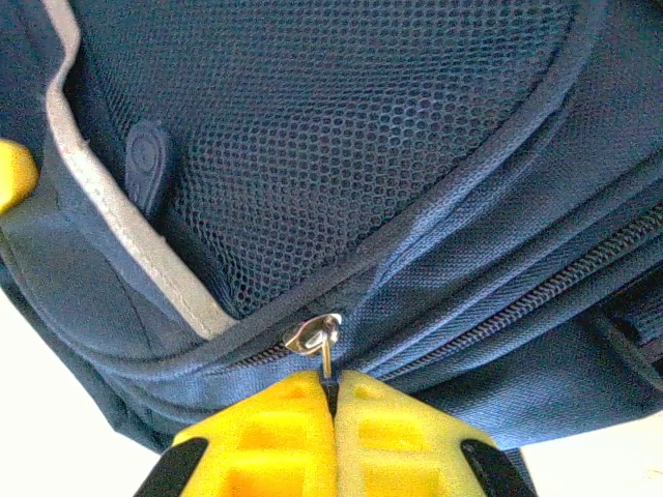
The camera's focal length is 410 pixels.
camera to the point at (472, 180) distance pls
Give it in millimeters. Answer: 75mm
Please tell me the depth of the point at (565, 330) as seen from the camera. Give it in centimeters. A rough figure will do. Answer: 11cm
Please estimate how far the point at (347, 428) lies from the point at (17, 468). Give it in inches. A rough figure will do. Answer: 15in
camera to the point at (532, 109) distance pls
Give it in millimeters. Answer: 71mm
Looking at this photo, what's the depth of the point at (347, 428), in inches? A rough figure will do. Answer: 3in
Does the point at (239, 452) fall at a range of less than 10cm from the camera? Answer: yes
